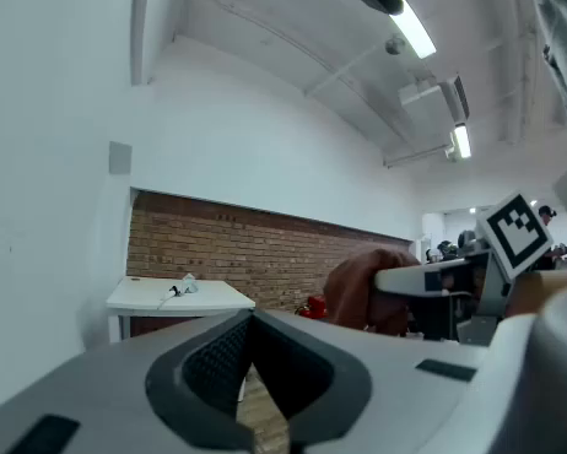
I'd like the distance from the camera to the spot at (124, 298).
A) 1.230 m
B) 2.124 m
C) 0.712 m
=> C)
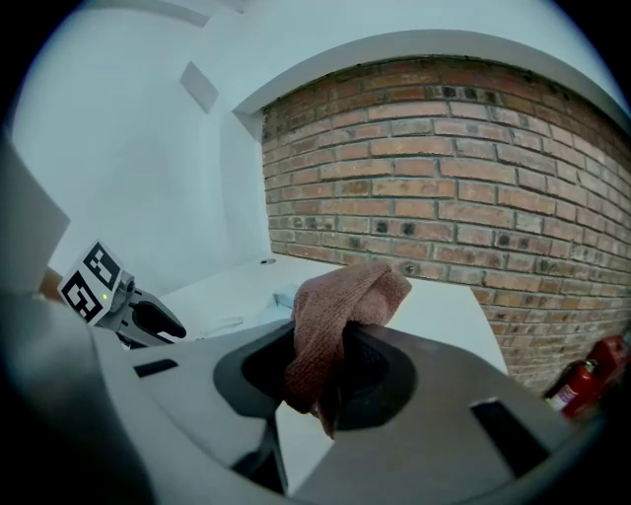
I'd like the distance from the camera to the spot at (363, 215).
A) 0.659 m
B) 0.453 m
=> B)
